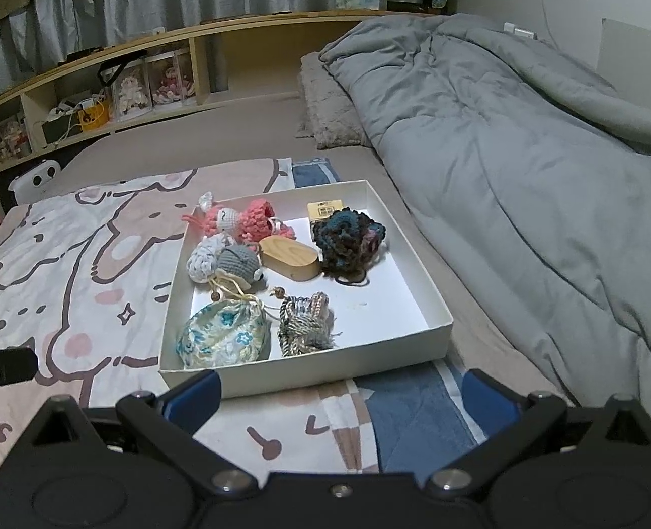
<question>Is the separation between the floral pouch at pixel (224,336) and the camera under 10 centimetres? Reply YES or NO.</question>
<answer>NO</answer>
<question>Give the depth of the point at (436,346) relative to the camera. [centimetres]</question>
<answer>32.1</answer>
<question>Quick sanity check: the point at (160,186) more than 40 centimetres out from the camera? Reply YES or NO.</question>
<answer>YES</answer>
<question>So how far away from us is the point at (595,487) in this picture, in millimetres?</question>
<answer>41</answer>
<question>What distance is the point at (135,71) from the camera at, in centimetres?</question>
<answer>107.3</answer>
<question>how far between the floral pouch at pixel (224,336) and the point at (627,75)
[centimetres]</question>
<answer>94.6</answer>
